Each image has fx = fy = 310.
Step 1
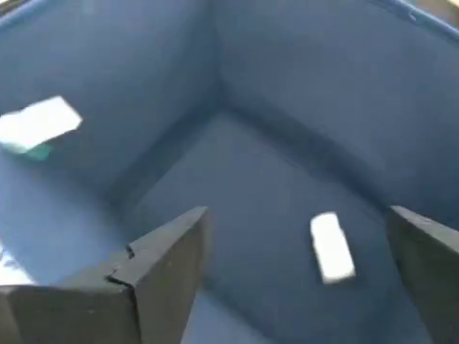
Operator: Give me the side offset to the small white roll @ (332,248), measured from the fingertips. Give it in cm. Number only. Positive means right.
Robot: +5.9
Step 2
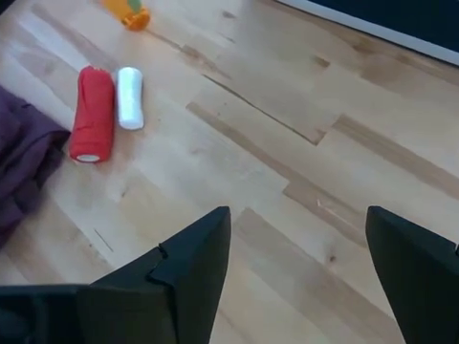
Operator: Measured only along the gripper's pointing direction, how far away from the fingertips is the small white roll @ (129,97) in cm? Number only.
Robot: 26.0
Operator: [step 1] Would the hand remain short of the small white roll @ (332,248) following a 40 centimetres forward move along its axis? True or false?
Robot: False
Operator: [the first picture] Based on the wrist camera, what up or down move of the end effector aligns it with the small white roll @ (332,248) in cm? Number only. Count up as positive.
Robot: -17.2
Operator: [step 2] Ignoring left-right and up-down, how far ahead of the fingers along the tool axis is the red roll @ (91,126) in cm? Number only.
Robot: 23.6
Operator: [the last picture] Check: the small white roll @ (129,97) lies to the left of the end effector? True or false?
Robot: True
